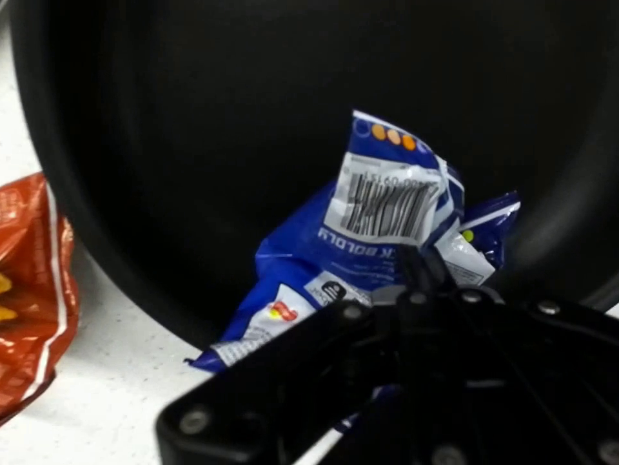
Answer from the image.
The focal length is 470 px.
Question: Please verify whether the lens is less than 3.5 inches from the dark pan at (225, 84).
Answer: No.

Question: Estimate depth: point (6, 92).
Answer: Roughly 8.4 inches from the viewpoint.

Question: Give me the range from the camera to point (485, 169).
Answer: The depth is 9.5 inches.

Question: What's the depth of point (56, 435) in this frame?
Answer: Maybe 12.6 inches.

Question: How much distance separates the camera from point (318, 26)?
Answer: Approximately 8.1 inches.

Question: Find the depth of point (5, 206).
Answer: That's 8.8 inches.

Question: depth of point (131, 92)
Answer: Maybe 8.0 inches.

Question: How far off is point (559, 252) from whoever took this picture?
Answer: Approximately 9.6 inches.

